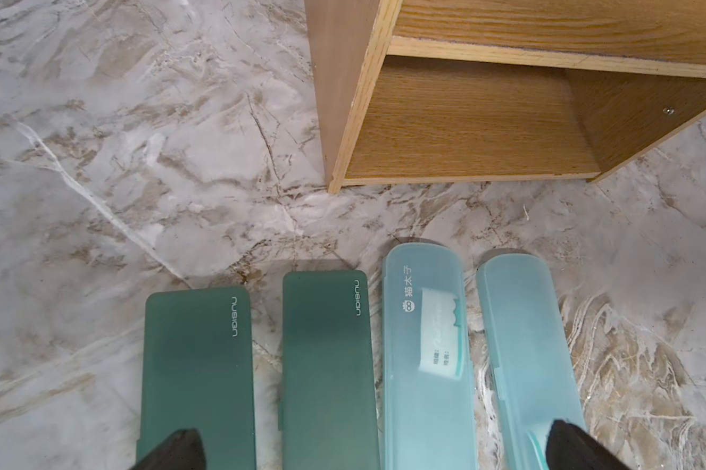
> How far should I advance the hand so its fingertips are level with the labelled light blue case at 529,352 (millimeters)? Roughly is fine.
180 mm
> Relative to the gripper, is the outer green case at 199,365 on the left?
yes
> how far ahead along the gripper direction is the outer green case at 199,365
Use millimeters. Roughly is fine.
120 mm
> Which way should the end effector shift to line up with the labelled light blue case at 529,352, left or right?
right
